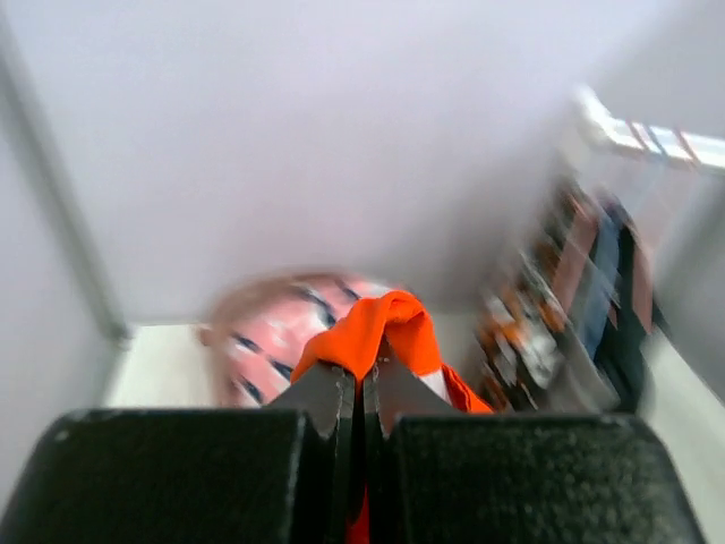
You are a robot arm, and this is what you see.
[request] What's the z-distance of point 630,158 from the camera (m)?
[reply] I'd say 0.455 meters.
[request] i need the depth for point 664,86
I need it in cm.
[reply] Approximately 68.6 centimeters.
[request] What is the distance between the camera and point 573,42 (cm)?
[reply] Somewhere near 62.6 centimeters.
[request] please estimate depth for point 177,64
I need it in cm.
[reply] It's about 57.6 centimeters away.
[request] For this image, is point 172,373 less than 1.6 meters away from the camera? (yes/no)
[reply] yes
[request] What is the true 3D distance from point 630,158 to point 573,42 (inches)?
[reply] It comes to 10.7 inches.
